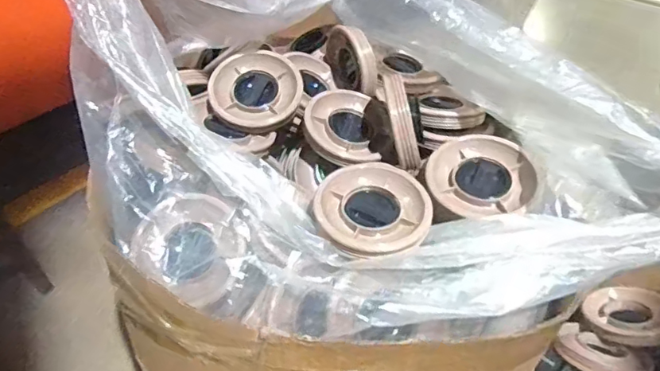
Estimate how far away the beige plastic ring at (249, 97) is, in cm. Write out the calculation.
Edge pixels: (207, 91), (303, 91)
Real size: about 13.1 cm
Apparent size = 303 - 207 = 96 px
Focal length: about 510 px
Distance = focal length * real size / apparent size = 510 * 13.1 / 96 = 69.6 cm
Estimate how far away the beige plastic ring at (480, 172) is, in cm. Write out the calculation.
Edge pixels: (422, 176), (537, 176)
Real size: about 13.5 cm
Apparent size = 537 - 422 = 115 px
Distance = focal length * real size / apparent size = 510 * 13.5 / 115 = 59.9 cm
